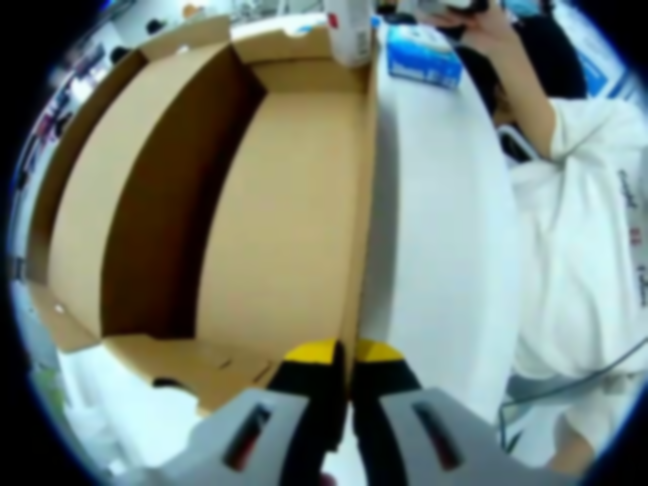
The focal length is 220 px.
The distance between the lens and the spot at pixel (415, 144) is 189 mm.
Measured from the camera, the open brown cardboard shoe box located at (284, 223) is 166 mm away.
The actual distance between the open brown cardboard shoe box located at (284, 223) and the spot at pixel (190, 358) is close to 126 mm.
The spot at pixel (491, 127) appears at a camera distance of 201 mm.
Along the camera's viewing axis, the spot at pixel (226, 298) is 152 mm out.
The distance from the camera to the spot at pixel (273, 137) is 188 mm.
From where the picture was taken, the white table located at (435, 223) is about 169 mm away.
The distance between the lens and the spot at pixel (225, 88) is 149 mm.
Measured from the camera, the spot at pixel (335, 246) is 161 mm away.
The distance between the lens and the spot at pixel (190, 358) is 103 mm.
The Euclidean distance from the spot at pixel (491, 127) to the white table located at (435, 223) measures 192 mm.
